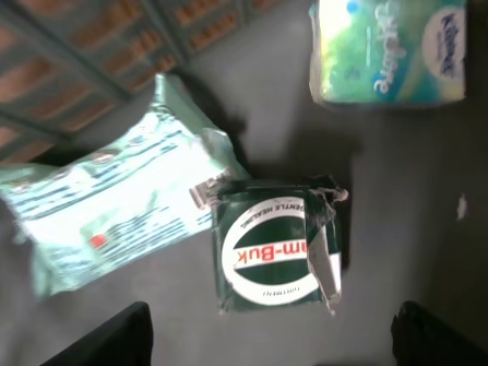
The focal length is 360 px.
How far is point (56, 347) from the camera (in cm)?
19.4
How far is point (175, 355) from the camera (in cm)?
19.7
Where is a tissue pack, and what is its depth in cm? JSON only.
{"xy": [389, 49], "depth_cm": 15.9}
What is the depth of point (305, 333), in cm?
20.0
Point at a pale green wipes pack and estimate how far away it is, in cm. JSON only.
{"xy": [104, 203], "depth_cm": 15.6}
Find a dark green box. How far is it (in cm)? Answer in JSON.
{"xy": [277, 247], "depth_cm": 15.2}
